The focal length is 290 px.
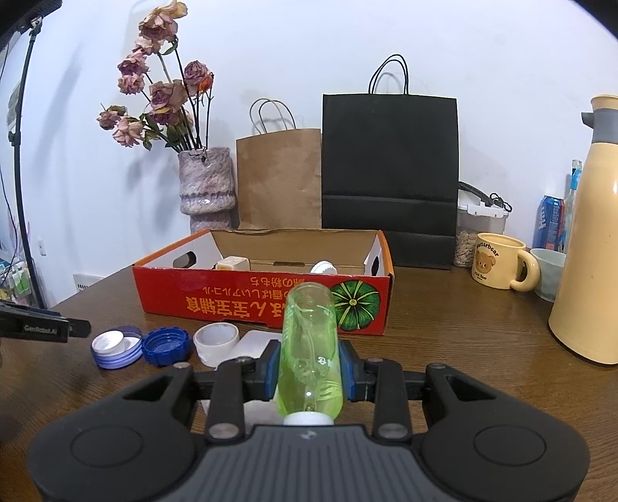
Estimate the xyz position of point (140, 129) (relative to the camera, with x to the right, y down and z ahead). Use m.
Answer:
(-0.384, -0.338, 0.503)

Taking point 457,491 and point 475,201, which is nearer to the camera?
point 457,491

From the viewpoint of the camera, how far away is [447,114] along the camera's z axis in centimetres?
41.9

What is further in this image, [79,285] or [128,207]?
[79,285]

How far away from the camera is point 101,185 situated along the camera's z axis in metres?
0.818

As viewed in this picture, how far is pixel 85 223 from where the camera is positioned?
0.906 m

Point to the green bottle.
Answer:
(309, 347)

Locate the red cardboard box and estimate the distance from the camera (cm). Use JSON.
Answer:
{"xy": [266, 305], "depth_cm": 32.2}

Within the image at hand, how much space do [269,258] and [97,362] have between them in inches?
14.66

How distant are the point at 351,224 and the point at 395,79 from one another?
1.195ft

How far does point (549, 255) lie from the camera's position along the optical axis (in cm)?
40.4

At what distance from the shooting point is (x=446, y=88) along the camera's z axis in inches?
19.15

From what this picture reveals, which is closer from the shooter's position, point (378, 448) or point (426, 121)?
point (378, 448)

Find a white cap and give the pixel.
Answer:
(324, 267)

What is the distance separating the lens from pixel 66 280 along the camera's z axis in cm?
108.5

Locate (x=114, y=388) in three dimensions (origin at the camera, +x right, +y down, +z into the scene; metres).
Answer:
(-0.193, 0.108, 0.219)

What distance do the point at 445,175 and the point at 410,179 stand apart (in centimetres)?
6.8

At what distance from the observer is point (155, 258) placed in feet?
1.280

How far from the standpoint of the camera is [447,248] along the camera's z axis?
1.651 feet

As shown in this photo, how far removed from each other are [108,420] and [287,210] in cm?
58.7
